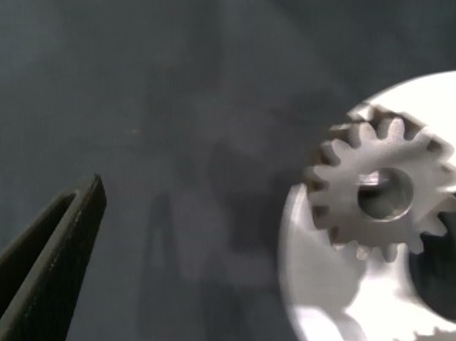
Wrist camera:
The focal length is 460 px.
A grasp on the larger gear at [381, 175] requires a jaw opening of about 3.6 cm.
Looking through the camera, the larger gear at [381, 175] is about 12.4 cm away.
